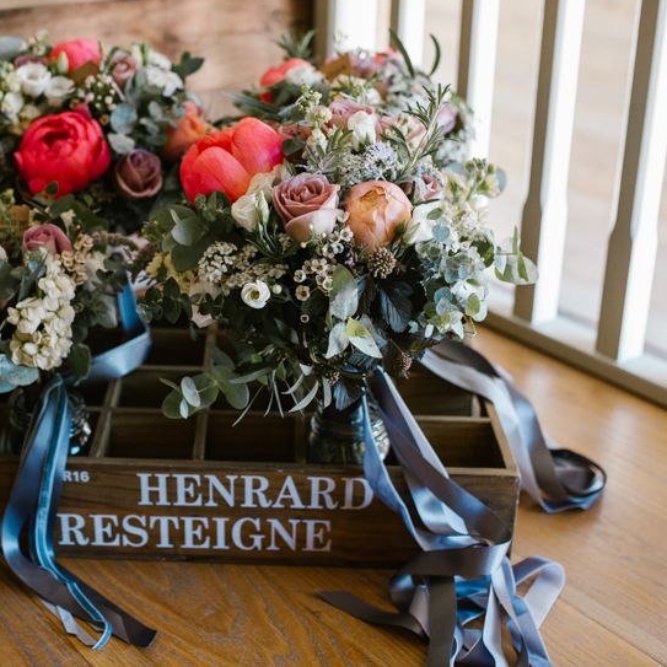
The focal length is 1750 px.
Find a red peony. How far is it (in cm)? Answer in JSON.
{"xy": [230, 159], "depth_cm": 133.4}
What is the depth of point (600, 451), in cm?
163.3
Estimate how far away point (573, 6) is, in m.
1.682
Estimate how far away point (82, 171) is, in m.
1.542
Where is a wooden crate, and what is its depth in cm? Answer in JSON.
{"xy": [177, 477], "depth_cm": 141.9}
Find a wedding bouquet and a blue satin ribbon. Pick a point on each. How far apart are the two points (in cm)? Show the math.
Wedding bouquet: at (326, 251), depth ≈ 128.3 cm
Blue satin ribbon: at (46, 498), depth ≈ 141.2 cm
Difference across the image ≈ 29.6 cm
Depth difference = 141.2 - 128.3 = 12.9 cm
Straight-line distance = √(difference across the image² + depth difference²) = √(29.6² + 12.9²) = 32.3 cm
